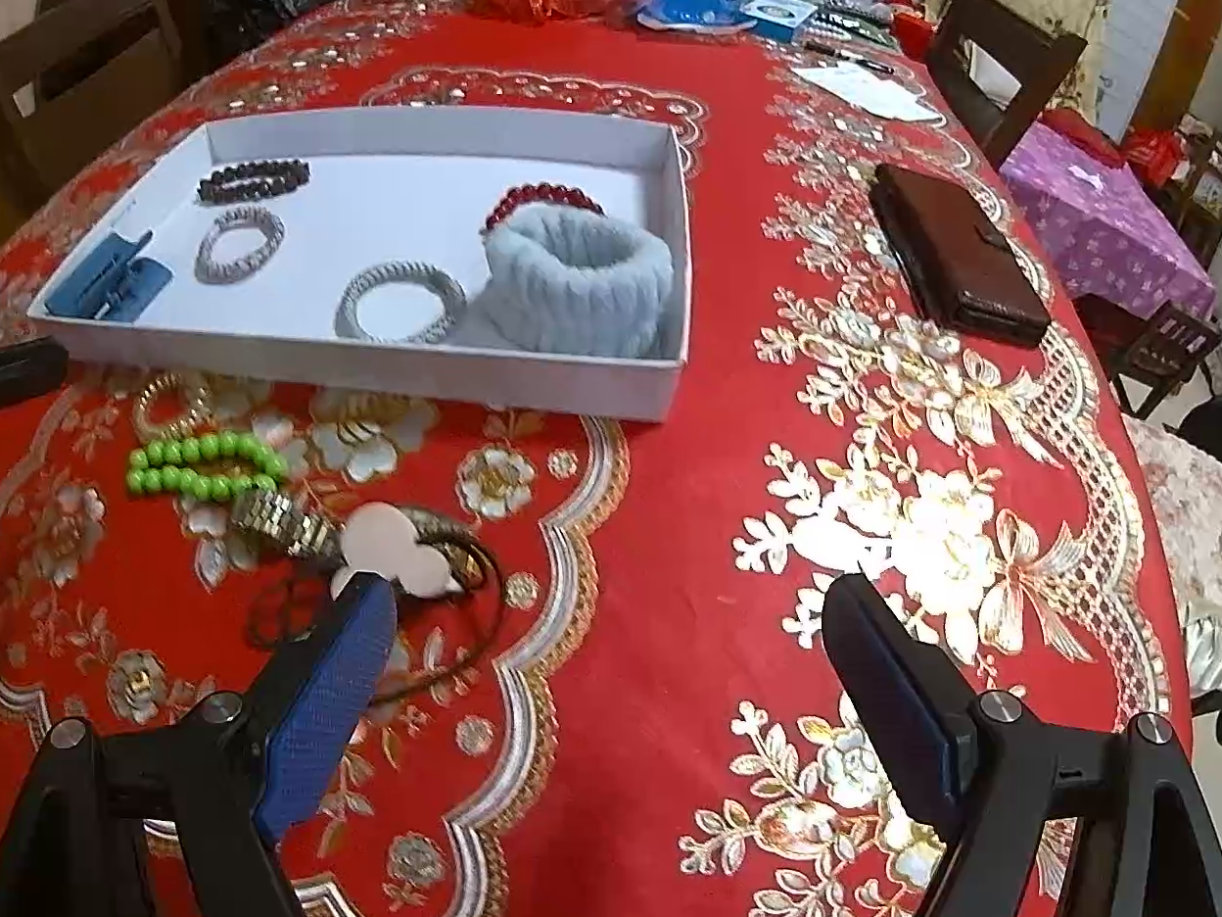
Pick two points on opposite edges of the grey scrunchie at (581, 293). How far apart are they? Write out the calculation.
True size ≈ 7.2 cm
Edge pixels: (490, 271), (671, 293)
Size in the image = sqrt((671 - 490)^2 + (293 - 271)^2) = 182 px
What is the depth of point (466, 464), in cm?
21.9
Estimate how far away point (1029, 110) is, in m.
0.510
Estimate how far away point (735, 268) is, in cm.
30.5
